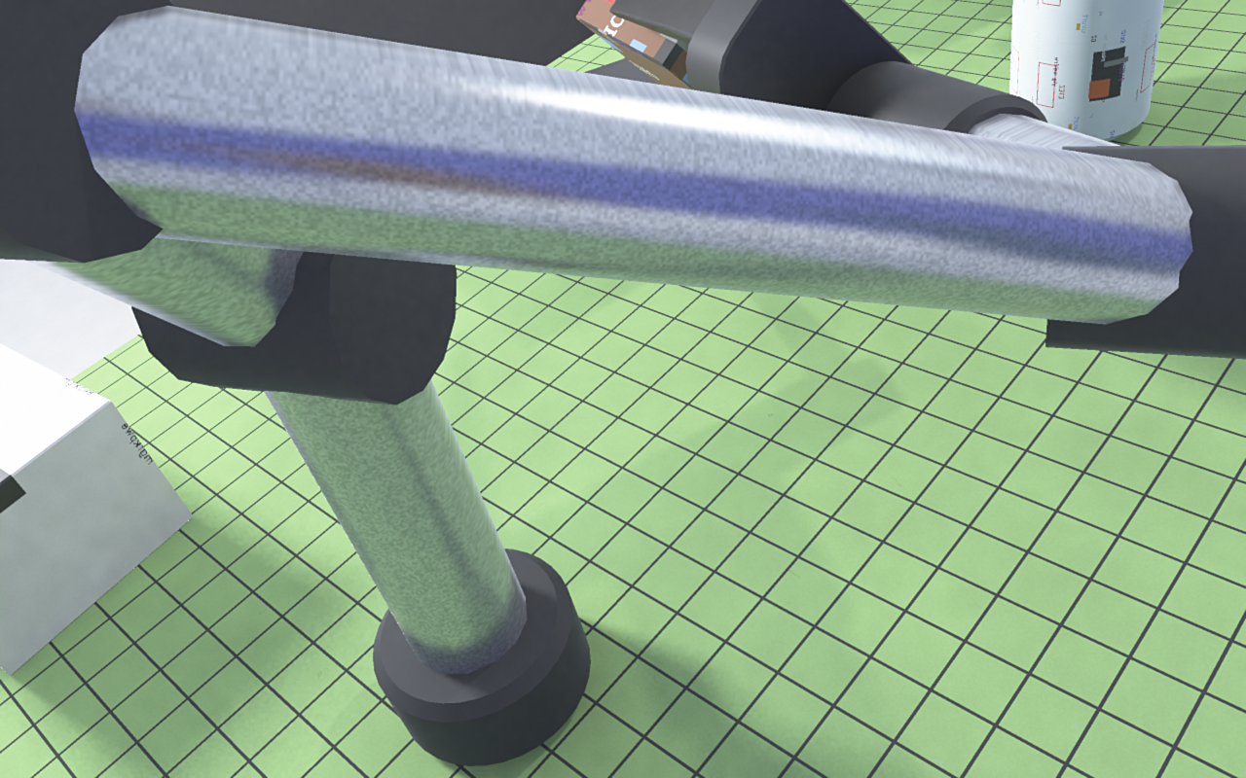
Looking at the spot at pixel (704, 47) and the spot at pixel (166, 449), what sits nearer the lens is the spot at pixel (704, 47).
Between the spot at pixel (704, 47) and the spot at pixel (352, 695), the distance is 10.2 inches.
As for the spot at pixel (667, 61) and the spot at pixel (470, 144), the farther away is the spot at pixel (667, 61).
The depth gap between the spot at pixel (14, 82) and the farther spot at pixel (397, 431) is 4.6 inches.
In this image, the depth of the spot at pixel (352, 695) is roughly 14.8 inches.
Going straight from the spot at pixel (397, 431) to the spot at pixel (14, 82) covers 5.2 inches.
